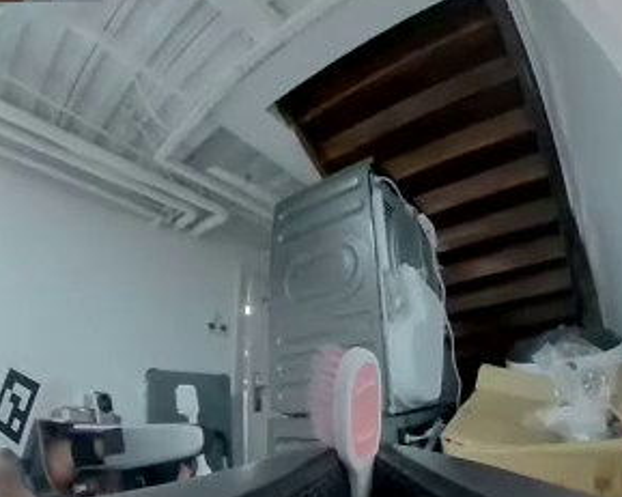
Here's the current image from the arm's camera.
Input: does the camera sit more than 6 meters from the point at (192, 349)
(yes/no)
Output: No.
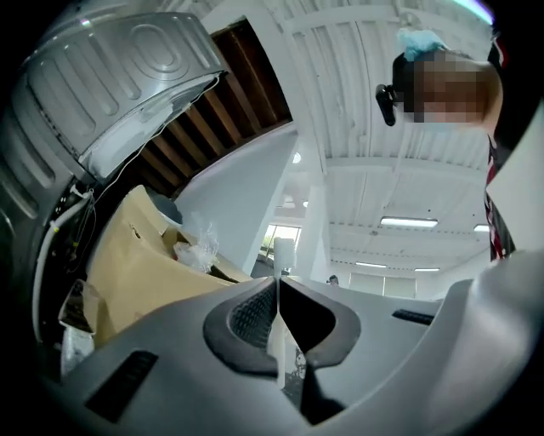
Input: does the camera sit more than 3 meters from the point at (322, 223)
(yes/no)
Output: No.
